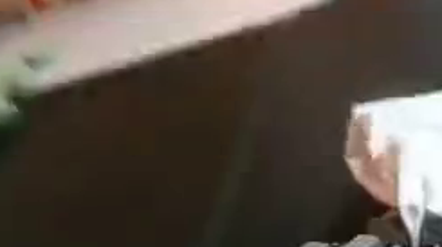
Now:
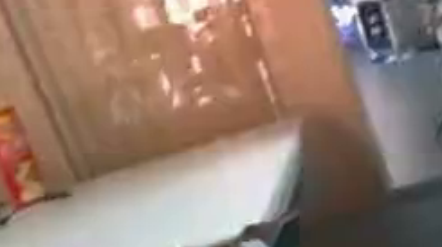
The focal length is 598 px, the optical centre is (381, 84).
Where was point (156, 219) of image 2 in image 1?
[192, 7]
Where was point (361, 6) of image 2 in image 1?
out of view
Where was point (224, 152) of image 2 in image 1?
out of view
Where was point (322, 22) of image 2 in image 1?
out of view
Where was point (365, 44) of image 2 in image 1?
out of view
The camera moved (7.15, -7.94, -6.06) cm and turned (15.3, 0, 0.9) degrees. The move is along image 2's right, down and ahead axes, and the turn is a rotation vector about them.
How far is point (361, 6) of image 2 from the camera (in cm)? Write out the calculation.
Same point in image 1: out of view, so can't triangulate
Depth by eye ≈ 638.7 cm
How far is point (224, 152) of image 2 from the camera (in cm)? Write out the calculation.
Same point in image 1: out of view, so can't triangulate
Depth by eye ≈ 115.1 cm
